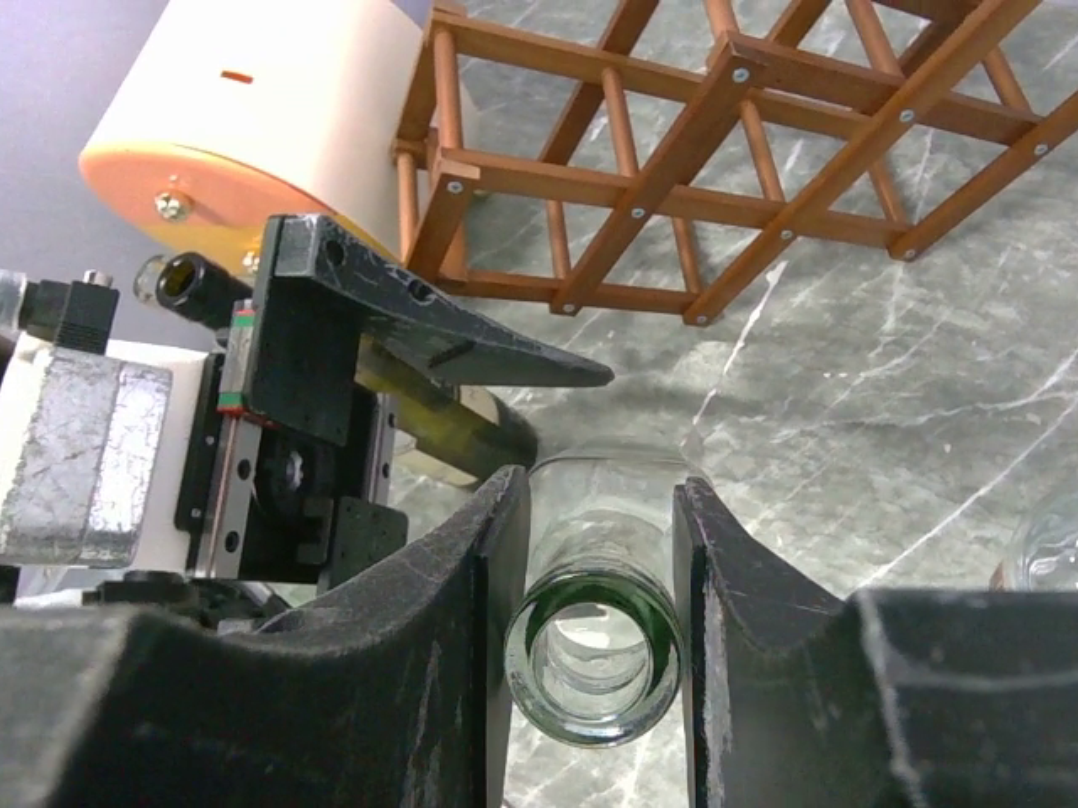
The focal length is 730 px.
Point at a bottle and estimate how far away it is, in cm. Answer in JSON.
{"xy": [600, 568], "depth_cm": 12.7}
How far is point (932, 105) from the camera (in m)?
0.379
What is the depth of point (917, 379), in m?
0.491
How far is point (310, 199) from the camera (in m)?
0.472
